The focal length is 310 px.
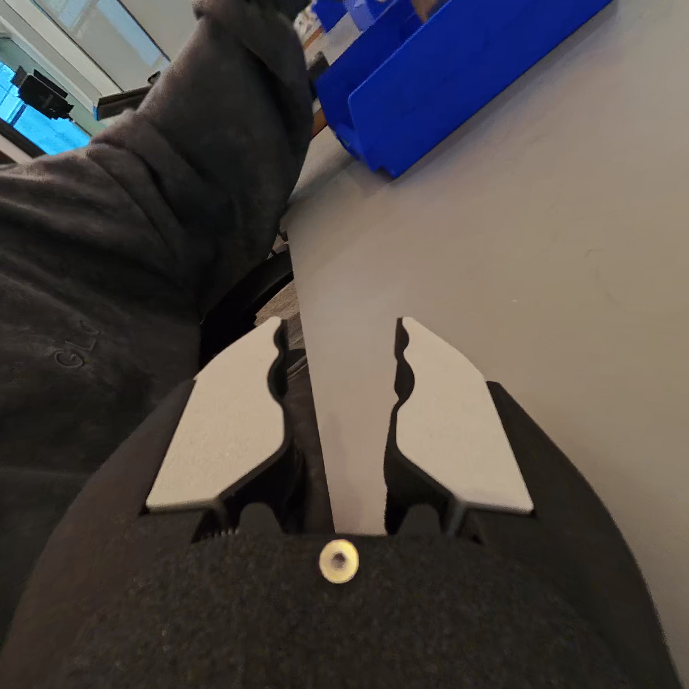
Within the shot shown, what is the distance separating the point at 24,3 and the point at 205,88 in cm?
536.7

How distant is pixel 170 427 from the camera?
76 millimetres

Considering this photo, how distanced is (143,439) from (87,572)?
0.027m

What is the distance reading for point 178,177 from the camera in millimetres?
381

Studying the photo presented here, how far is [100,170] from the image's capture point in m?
0.337

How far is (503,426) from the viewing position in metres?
0.078

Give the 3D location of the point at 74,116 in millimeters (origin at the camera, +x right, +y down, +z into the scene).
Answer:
(-3156, -2661, 3661)

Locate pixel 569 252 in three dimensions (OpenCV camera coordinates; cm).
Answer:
(14.3, -5.8, 20.0)

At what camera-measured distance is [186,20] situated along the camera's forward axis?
11.680 feet

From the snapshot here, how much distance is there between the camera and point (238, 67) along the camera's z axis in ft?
1.221

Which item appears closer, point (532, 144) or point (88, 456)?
point (88, 456)

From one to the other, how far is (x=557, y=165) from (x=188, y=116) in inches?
15.46

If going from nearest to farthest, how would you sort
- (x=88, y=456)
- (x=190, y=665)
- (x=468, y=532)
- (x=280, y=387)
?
(x=190, y=665), (x=468, y=532), (x=280, y=387), (x=88, y=456)

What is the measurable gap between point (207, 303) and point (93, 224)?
17.2 cm

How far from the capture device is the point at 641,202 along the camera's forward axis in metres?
0.190

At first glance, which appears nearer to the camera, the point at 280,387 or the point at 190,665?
the point at 190,665

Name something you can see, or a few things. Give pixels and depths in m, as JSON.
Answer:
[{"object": "dark sleeve", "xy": [163, 163], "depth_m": 0.370}, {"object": "grey table", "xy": [536, 293], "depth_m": 0.199}]

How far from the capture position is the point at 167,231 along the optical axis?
381 mm
